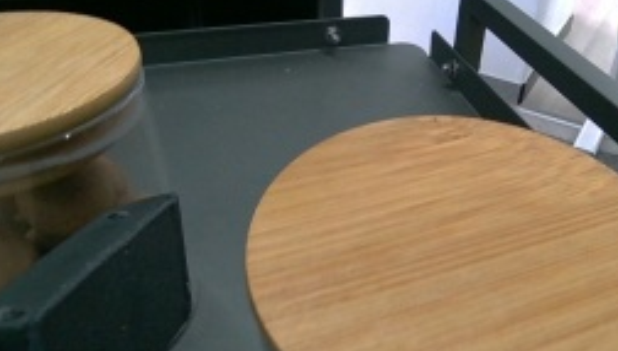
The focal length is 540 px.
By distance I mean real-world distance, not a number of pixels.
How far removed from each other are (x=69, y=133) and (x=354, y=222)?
0.185 ft

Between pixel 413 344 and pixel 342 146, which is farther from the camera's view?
pixel 342 146

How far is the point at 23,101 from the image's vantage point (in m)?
0.103

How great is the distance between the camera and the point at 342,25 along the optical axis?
0.286 meters

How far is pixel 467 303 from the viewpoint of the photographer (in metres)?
0.064

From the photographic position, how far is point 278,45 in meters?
0.289

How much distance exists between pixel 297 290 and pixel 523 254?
0.101ft

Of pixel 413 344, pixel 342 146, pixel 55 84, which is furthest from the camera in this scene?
pixel 55 84

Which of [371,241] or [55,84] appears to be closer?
[371,241]

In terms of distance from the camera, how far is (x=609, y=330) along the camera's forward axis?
5.9cm

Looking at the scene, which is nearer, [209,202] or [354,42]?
[209,202]

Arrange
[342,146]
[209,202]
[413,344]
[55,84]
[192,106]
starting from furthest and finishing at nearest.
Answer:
[192,106]
[209,202]
[55,84]
[342,146]
[413,344]

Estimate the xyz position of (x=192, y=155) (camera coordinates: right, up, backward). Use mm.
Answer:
(-45, 8, -220)

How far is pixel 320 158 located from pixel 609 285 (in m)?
0.044

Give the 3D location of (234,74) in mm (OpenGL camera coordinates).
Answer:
(-36, 50, -275)

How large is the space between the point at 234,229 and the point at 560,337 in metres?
0.134

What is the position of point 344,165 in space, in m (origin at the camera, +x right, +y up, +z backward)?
(0.006, 0.002, -0.084)

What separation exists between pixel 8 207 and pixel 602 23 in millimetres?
2794

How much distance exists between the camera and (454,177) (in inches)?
3.29

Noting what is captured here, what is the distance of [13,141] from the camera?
0.096 meters

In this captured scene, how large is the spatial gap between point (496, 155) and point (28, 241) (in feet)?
0.285

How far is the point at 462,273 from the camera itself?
68mm

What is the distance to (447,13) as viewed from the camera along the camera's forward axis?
6.084ft
